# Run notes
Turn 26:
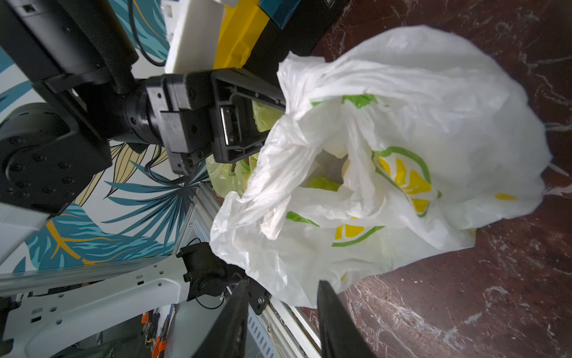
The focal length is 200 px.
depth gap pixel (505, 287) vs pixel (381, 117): 12 cm
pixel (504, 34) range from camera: 24 cm
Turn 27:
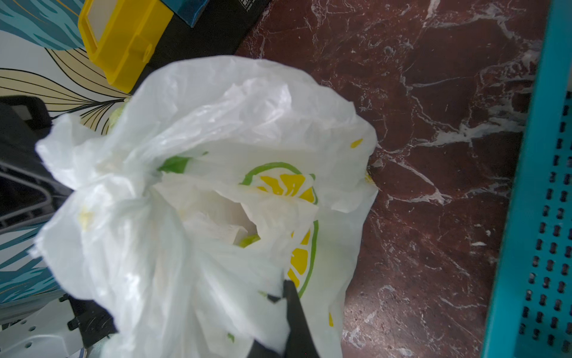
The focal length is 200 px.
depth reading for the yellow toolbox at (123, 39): 29 cm
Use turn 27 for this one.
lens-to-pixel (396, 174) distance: 25 cm
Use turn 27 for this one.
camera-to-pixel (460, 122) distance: 23 cm
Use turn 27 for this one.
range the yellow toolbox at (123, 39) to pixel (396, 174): 42 cm
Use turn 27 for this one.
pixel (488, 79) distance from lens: 22 cm
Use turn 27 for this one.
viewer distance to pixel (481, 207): 21 cm
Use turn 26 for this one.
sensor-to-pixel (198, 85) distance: 13 cm
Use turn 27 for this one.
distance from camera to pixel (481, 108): 22 cm
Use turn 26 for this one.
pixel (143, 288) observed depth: 30 cm
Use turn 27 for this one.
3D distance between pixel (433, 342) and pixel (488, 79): 28 cm
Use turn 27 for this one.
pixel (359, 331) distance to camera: 25 cm
